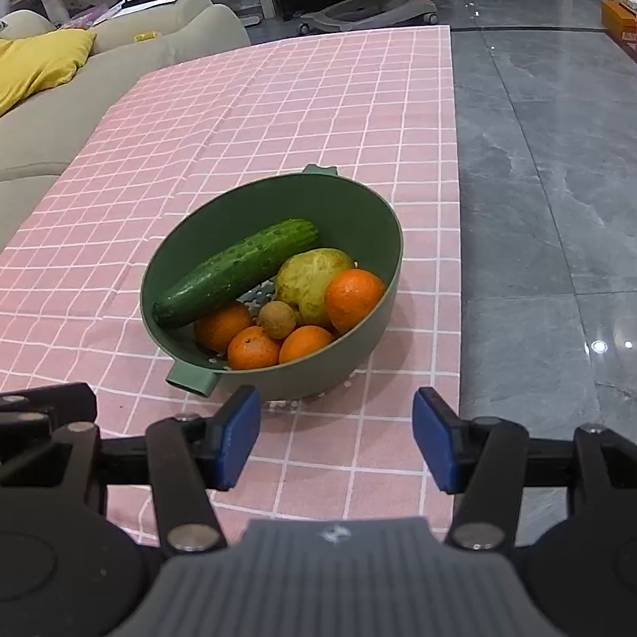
Where should a highlight box go to cover the yellow cushion at column 4, row 74, right or left?
=> left
Cutting a strip off one side of this photo to lose the cucumber but keep the orange at column 353, row 294, which side should I cut, right or left?
=> left
With pixel x growing to the right, is the x of the orange at column 353, row 294 minus the x of the cucumber negative or positive?
=> positive
